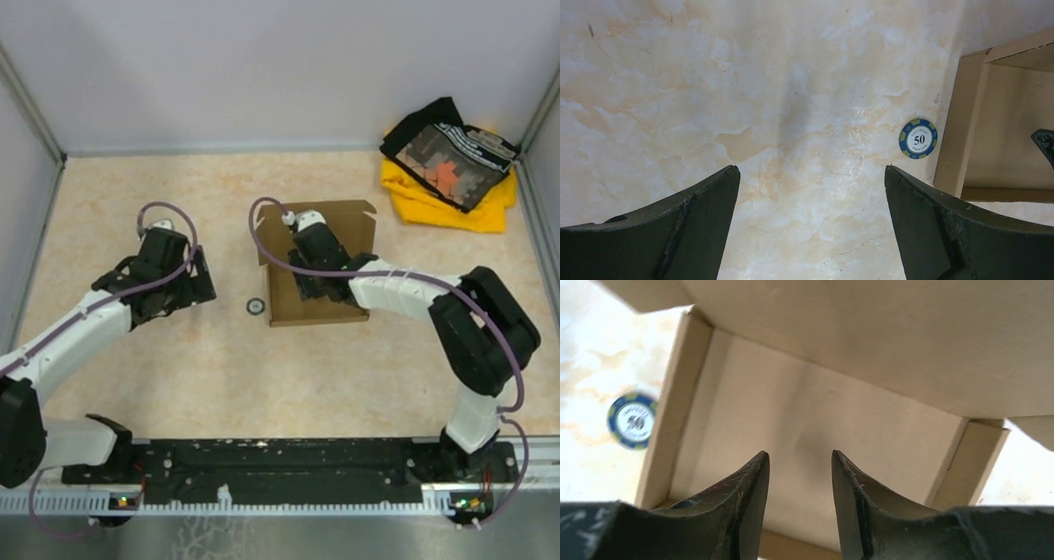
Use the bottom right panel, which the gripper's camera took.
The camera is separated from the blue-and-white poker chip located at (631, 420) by 7.0 inches.
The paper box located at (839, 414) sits 1.9 inches from the gripper's fingertips.
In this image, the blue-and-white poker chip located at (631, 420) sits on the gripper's left.
